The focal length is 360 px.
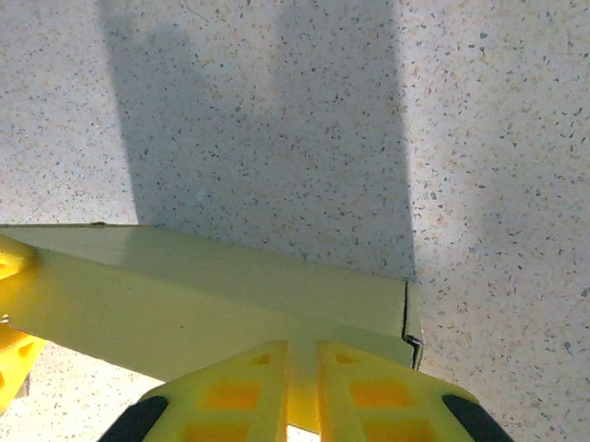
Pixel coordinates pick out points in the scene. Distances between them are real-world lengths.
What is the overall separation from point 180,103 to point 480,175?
0.742ft

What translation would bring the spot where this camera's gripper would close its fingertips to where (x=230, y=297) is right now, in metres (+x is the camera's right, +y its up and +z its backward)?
(-0.023, 0.011, -0.025)

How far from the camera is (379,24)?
244 mm

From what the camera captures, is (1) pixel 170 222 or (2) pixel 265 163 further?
(1) pixel 170 222

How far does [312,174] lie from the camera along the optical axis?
25.1 cm

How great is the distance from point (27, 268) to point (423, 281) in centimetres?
20.4

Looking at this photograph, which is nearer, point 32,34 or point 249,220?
point 249,220

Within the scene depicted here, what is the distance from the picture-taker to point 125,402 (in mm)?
283

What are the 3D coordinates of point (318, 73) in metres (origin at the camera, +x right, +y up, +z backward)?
(0.016, 0.107, -0.255)

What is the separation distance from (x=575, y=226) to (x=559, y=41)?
4.34 inches

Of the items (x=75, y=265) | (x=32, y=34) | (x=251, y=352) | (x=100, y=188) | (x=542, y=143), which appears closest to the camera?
(x=251, y=352)

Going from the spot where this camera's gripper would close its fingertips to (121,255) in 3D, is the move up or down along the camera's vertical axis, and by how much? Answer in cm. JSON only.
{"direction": "up", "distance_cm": 2.2}

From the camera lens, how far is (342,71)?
0.25 meters

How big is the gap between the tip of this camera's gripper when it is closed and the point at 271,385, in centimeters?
2.7

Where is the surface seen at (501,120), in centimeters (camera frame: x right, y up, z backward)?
(12.5, 6.4, -21.9)

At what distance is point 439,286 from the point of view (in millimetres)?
223

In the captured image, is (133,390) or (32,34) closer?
(133,390)

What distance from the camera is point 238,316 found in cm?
11.5

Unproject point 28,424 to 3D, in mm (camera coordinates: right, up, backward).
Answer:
(-232, -173, -310)

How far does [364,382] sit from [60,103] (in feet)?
1.21

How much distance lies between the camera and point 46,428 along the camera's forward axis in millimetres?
304

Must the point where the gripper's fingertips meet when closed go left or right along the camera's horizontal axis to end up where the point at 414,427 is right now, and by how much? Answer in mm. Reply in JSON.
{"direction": "right", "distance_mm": 18}

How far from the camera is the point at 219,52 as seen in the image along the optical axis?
0.916 feet

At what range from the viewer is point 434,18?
23.4cm

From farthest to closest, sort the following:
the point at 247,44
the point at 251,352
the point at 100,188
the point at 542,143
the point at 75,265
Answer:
1. the point at 100,188
2. the point at 247,44
3. the point at 542,143
4. the point at 75,265
5. the point at 251,352

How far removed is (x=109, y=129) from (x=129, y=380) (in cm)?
20.8

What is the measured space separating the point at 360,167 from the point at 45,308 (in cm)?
18.8
